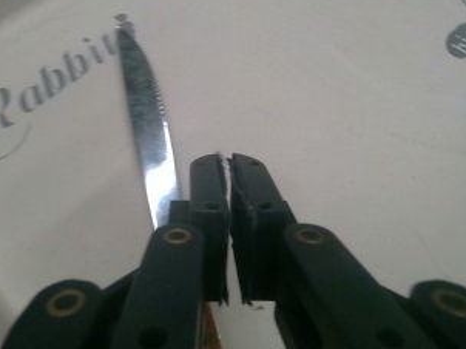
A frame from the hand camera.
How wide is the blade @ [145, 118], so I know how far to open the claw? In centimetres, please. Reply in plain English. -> My estimate is 1.5 cm.
